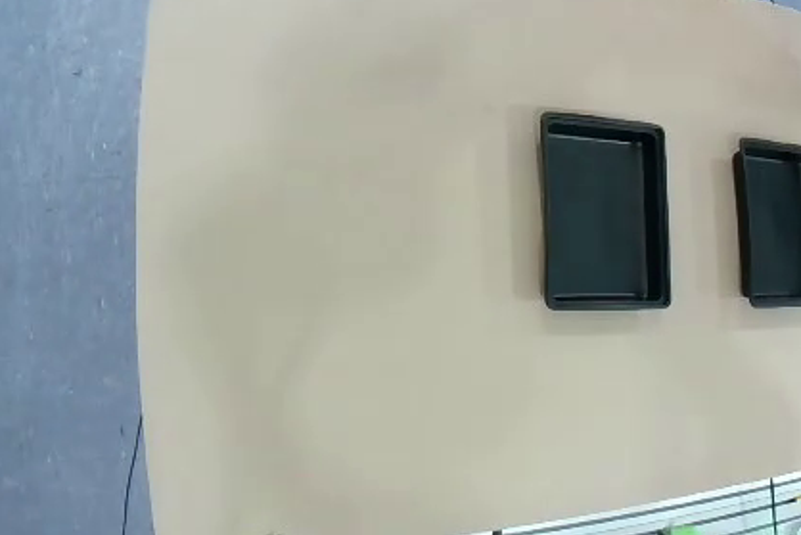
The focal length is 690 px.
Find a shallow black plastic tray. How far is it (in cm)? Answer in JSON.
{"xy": [606, 165], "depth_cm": 68.3}
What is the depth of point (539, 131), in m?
0.634
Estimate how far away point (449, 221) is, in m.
0.632
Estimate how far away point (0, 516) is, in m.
1.223
